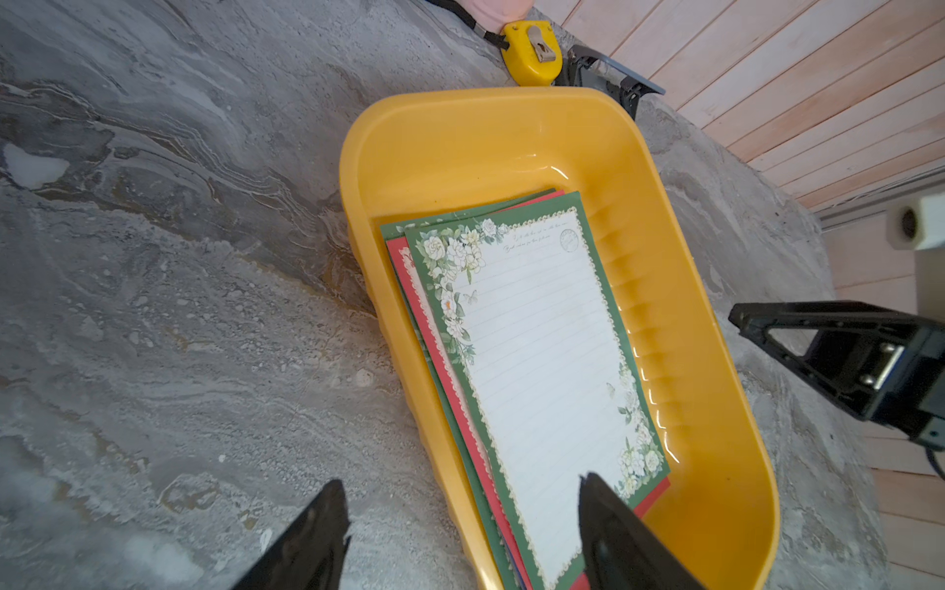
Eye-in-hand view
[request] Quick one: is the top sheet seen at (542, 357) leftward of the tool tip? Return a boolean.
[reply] False
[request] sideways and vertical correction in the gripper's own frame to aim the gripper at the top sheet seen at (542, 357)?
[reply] Move 5.5 centimetres right and 5.1 centimetres down.
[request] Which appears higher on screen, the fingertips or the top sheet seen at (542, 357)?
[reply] In the photo, the top sheet seen at (542, 357) appears higher than the fingertips.
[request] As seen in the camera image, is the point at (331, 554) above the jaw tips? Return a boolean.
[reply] False.
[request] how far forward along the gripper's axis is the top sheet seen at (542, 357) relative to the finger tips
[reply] Still 13.1 centimetres.
